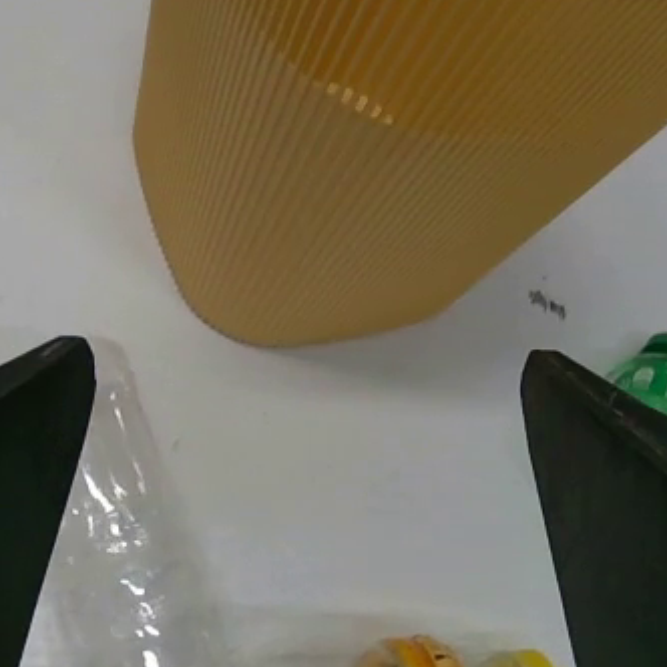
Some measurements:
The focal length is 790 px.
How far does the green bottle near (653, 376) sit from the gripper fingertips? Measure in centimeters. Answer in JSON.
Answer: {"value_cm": 37.7}
